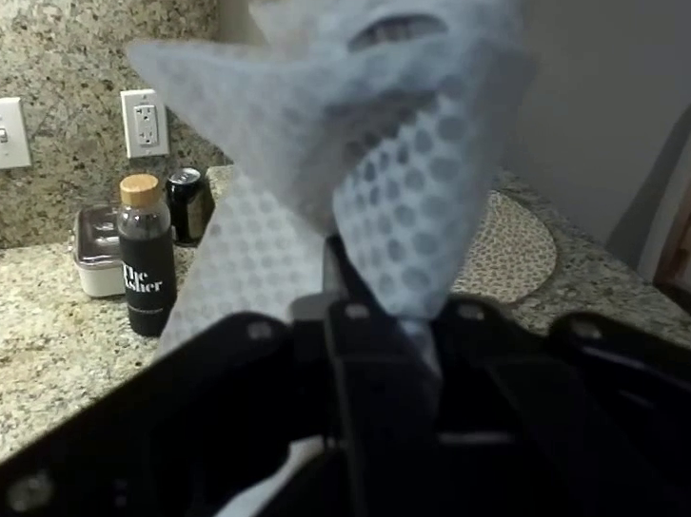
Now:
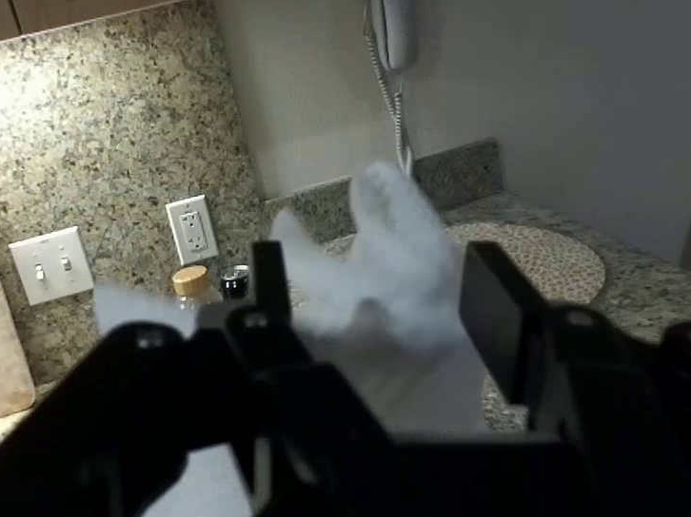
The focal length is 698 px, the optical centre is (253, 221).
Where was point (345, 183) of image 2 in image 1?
hidden
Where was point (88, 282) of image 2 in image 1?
[25, 159]
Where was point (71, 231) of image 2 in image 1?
[13, 101]
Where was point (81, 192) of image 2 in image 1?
[29, 61]
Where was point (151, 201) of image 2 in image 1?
[106, 84]
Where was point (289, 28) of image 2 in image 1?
out of view
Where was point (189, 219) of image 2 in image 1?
[144, 111]
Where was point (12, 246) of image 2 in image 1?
out of view
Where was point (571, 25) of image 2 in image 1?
out of view
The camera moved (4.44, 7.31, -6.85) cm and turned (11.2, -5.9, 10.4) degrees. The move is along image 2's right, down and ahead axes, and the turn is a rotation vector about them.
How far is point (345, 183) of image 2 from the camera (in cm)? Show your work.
Match in image 1: hidden, so can't triangulate
Depth by eye ≈ 126.3 cm
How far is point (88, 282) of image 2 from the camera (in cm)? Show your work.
Match in image 1: (25, 159)
Lens distortion: small
With the camera's turn undone = (25, 159) rotated by (-11.2, 5.9, -10.4) degrees = (106, 330)
Shift in y = 330 - 282 = 48 px
Pixels from centre = 330 - 221 = 109 px
Depth = (focal length · move down - pixels from centre · move ahead) / shift = (698 · 7.31 - 109 · (-6.85)) / 48 = (5102.38 - (-746.65)) / 48 = 5849.03 / 48 = 121.9 cm
